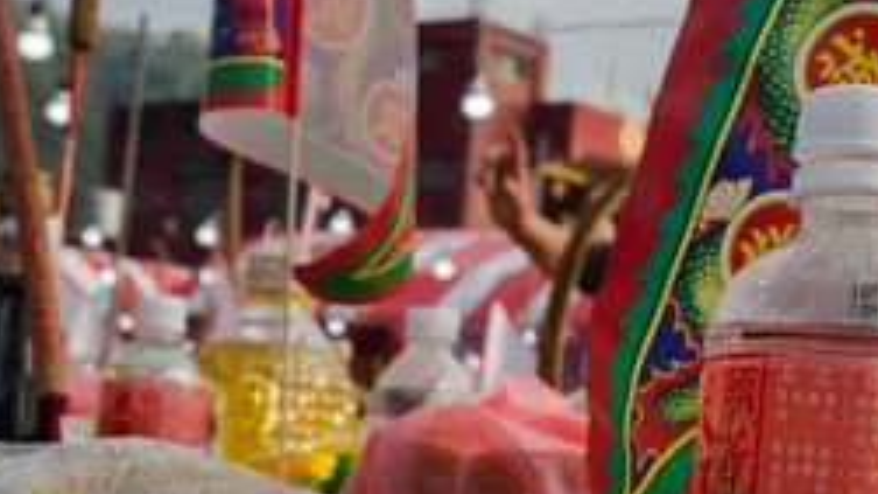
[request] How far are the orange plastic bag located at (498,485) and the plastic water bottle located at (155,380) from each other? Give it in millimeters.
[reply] roughly 249 mm
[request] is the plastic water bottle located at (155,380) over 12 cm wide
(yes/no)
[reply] No
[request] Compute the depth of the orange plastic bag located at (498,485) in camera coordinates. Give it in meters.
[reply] I'd say 1.371 m.
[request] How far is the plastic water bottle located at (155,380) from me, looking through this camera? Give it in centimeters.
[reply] About 147.4 cm from the camera.
